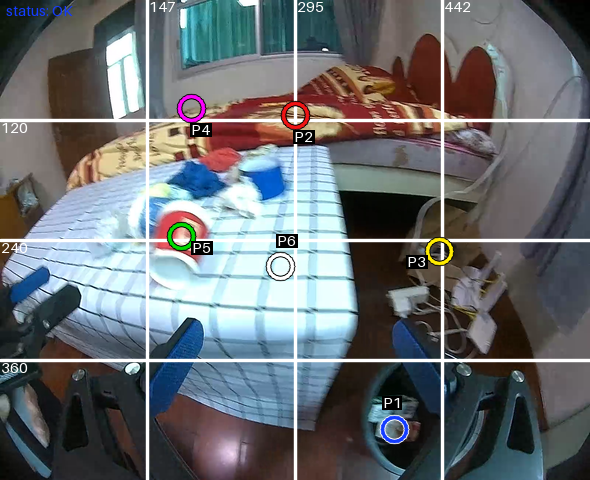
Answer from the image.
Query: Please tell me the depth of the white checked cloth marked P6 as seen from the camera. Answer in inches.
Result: 9.3
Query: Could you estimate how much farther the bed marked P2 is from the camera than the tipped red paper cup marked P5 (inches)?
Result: 15.1
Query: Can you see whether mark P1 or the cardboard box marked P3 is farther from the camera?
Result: cardboard box marked P3
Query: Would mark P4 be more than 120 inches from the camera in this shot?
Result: no
